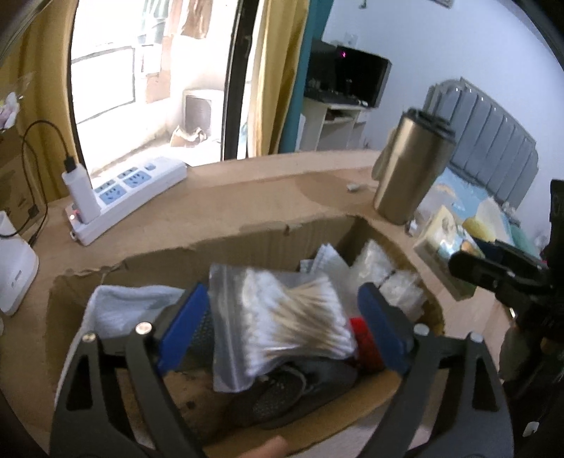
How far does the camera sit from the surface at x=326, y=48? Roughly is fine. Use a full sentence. The estimated depth of the surface at x=326, y=48 from the camera is 111 cm.
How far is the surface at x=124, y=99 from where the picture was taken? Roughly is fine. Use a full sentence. The distance from the camera to the surface at x=124, y=99 is 138 cm.
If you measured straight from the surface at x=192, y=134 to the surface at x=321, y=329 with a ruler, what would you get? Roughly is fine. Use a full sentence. The direct distance between the surface at x=192, y=134 and the surface at x=321, y=329 works out to 236 cm.
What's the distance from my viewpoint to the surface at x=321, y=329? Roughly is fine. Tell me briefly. The depth at the surface at x=321, y=329 is 12 cm.
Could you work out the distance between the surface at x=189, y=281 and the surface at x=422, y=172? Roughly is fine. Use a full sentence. In the real scene, the surface at x=189, y=281 and the surface at x=422, y=172 are separated by 29 cm, point to point.
